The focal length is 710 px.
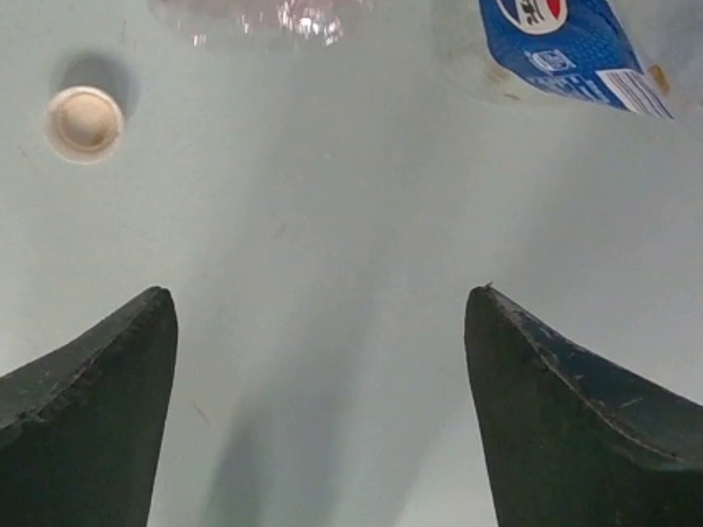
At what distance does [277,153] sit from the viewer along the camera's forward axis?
0.30m

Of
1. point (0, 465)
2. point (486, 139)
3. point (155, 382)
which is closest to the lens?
point (0, 465)

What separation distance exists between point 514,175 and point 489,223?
25 mm

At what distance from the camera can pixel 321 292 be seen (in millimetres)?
326

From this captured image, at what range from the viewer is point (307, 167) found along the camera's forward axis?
1.006ft

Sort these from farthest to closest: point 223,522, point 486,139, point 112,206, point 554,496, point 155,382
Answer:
1. point 223,522
2. point 486,139
3. point 112,206
4. point 155,382
5. point 554,496

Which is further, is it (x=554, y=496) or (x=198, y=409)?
(x=198, y=409)

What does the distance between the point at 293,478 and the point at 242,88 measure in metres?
0.19

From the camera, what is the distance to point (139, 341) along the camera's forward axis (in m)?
0.12

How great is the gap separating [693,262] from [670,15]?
0.25 m

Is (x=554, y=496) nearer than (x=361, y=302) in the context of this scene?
Yes

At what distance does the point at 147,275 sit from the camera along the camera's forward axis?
30.5 cm

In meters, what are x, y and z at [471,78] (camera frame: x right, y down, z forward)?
(0.053, -0.082, 0.312)

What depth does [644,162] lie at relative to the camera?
1.132ft

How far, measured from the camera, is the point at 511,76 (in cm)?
31.4

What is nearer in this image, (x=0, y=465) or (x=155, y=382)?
(x=0, y=465)

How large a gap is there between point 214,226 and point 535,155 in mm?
151

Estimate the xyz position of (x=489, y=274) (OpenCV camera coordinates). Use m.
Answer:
(0.066, 0.004, 0.343)

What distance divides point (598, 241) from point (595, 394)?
0.916 ft

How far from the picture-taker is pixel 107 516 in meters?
0.10

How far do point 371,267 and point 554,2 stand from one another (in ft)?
0.54

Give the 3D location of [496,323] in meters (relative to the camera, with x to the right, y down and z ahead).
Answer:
(0.024, 0.010, 0.121)

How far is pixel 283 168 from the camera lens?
30.5 cm
